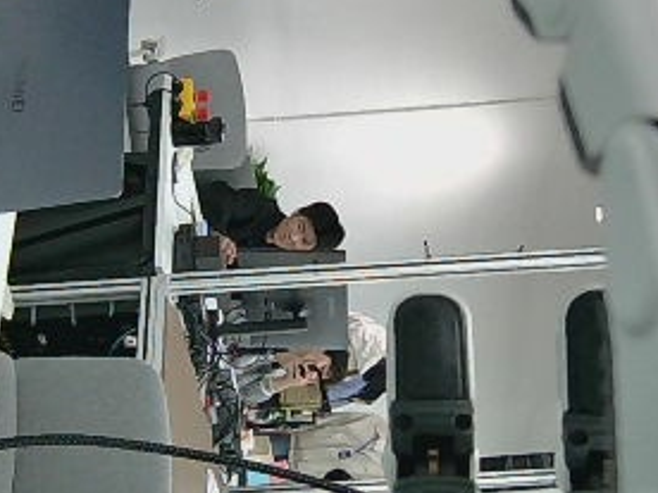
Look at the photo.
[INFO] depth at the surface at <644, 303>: 8.0 cm
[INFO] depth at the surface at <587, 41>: 9.2 cm
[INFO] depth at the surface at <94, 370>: 181.9 cm
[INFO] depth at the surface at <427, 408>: 23.7 cm
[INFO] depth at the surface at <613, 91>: 8.7 cm
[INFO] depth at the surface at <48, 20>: 118.8 cm
